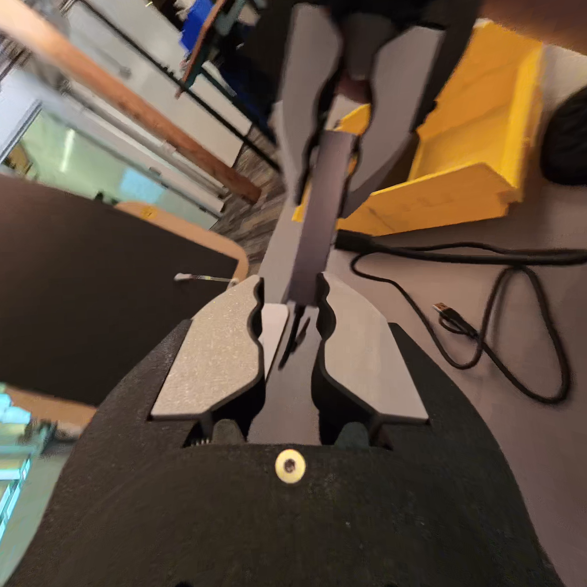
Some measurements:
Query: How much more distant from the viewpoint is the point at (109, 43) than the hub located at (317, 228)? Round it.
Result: 363 centimetres
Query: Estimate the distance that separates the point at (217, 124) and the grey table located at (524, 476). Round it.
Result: 593 centimetres
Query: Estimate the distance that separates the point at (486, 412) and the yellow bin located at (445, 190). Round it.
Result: 22 centimetres
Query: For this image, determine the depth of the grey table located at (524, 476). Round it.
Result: 19 centimetres
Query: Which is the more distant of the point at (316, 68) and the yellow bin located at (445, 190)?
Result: the yellow bin located at (445, 190)
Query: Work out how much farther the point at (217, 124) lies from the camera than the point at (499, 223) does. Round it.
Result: 448 centimetres
